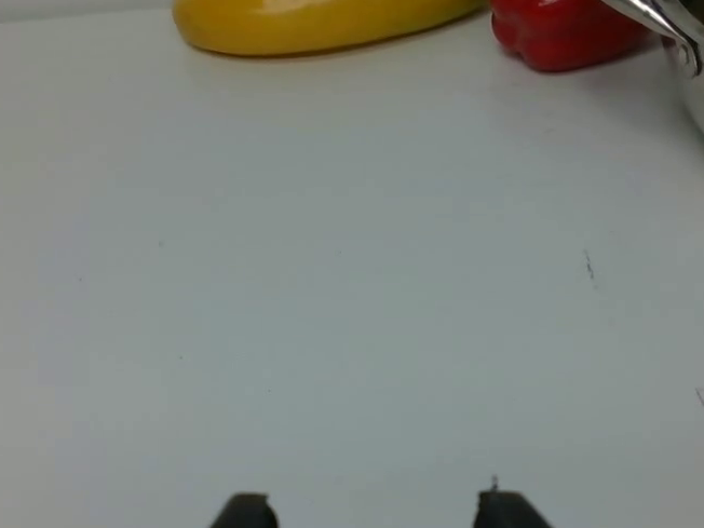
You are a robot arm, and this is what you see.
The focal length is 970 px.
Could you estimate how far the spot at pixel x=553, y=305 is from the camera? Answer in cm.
34cm.

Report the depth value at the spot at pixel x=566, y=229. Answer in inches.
15in.

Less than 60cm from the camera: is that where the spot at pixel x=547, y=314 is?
Yes.

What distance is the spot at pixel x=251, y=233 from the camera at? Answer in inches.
15in.

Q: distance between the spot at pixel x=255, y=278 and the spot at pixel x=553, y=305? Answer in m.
0.11m.

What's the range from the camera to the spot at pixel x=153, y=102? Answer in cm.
47cm.

